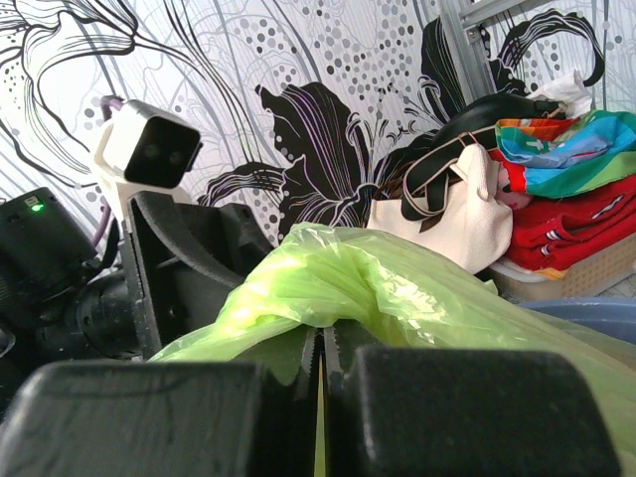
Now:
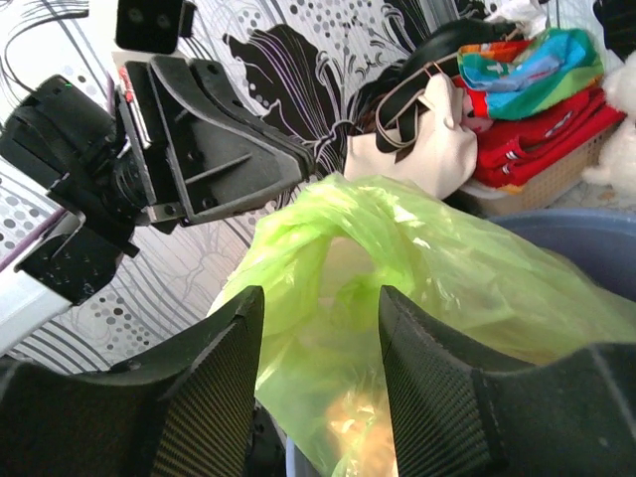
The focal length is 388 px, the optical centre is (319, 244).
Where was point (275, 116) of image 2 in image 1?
[299, 171]
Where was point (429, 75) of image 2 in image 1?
[464, 144]
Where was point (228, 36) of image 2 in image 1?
[260, 87]
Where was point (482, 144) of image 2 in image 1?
[518, 221]
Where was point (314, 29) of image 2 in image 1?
[349, 90]
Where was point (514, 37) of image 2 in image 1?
[556, 115]
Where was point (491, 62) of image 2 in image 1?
[531, 138]
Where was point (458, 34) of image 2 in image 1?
[496, 107]
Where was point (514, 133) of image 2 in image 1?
[555, 212]
